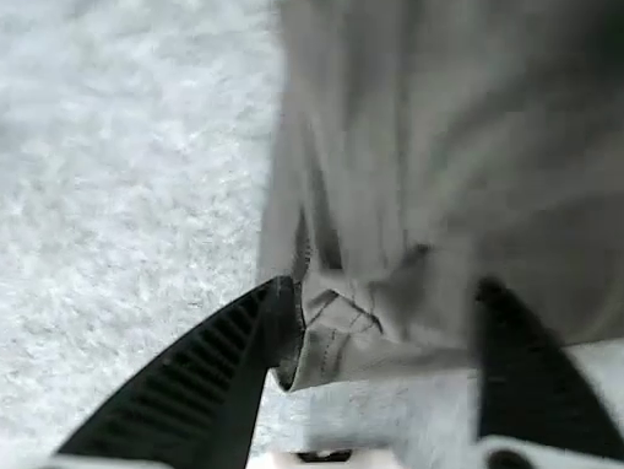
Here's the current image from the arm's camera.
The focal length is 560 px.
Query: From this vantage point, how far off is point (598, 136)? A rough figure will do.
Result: 15cm
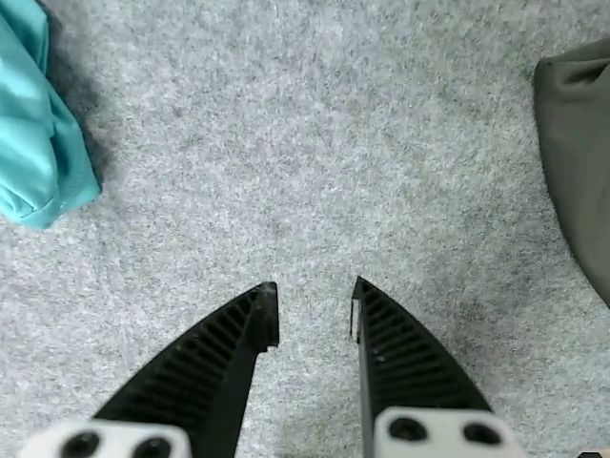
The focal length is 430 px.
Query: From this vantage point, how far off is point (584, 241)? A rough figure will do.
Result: 22cm
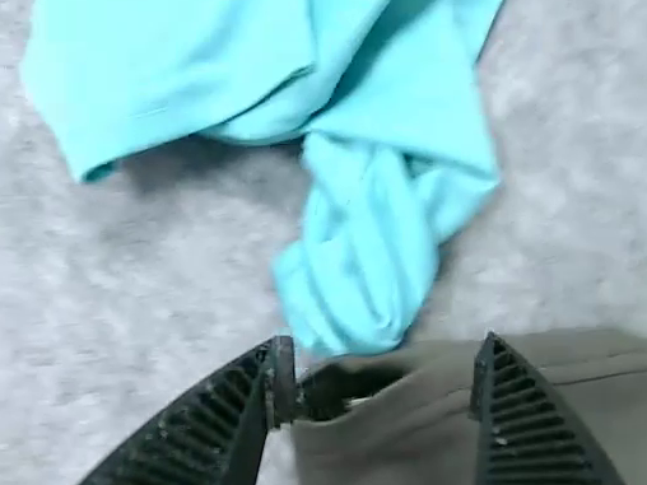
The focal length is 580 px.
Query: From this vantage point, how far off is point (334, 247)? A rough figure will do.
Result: 17cm
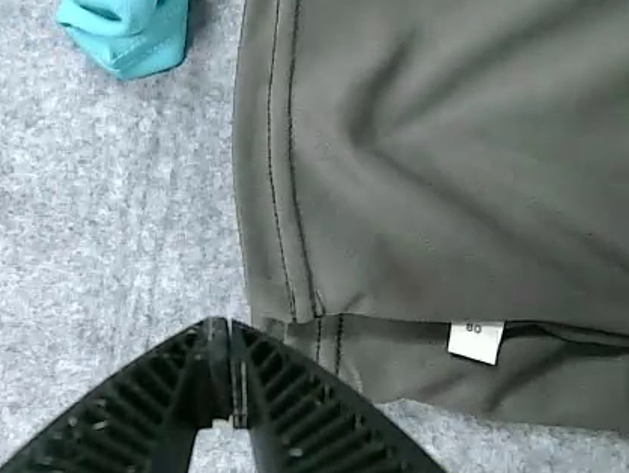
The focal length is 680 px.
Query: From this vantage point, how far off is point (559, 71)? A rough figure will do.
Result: 21cm
